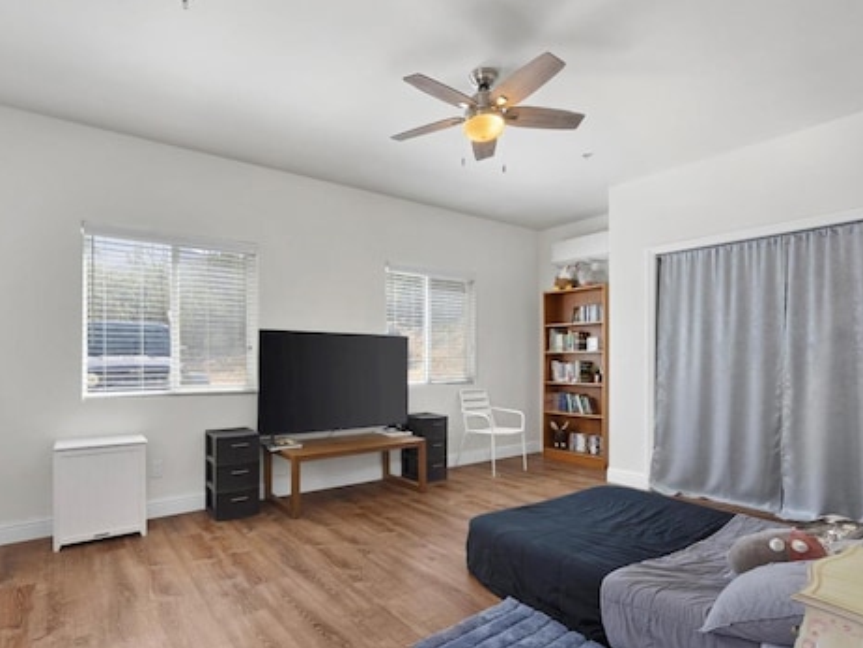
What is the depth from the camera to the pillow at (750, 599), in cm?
163.3
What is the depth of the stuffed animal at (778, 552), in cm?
194.7
